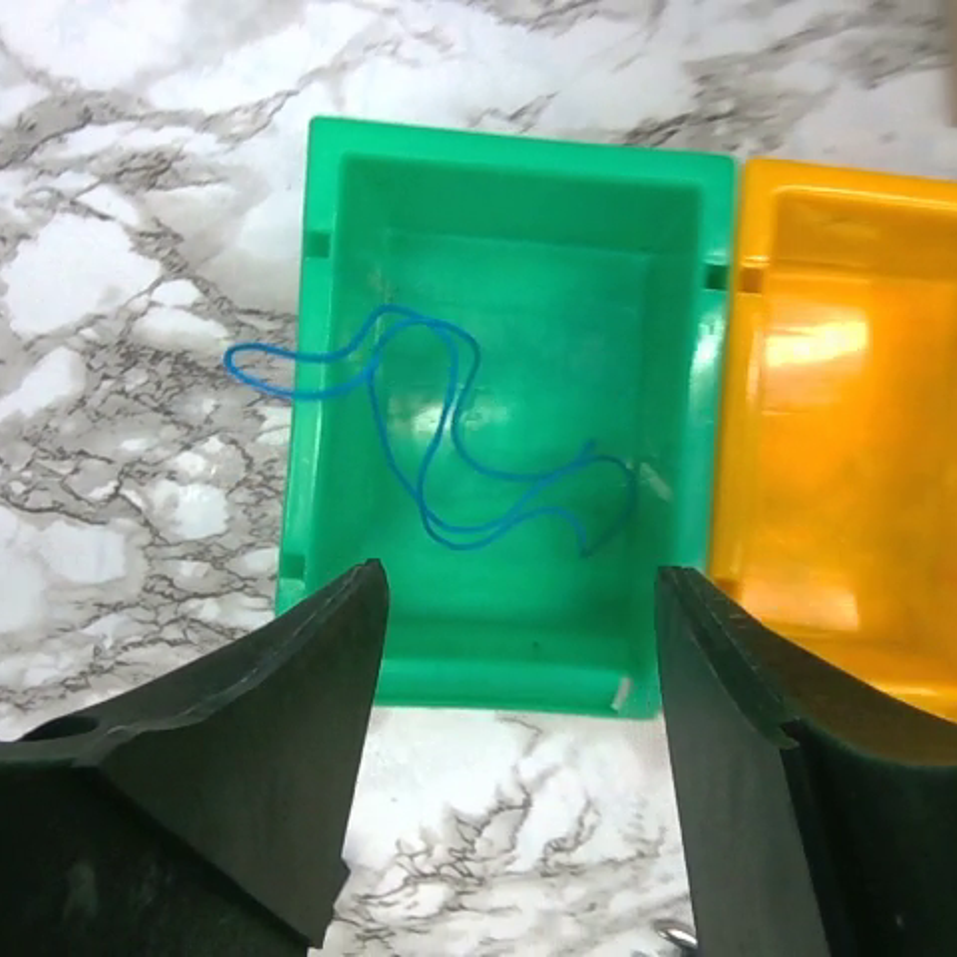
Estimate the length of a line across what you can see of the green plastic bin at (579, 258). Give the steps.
Physical span ≈ 17.6 cm
Opposite edges: (485, 704), (523, 139)
Apparent span = sqrt((523 - 485)^2 + (704 - 139)^2) = 566 px
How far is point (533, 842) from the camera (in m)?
0.306
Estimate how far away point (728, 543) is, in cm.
22.3
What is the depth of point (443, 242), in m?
0.285
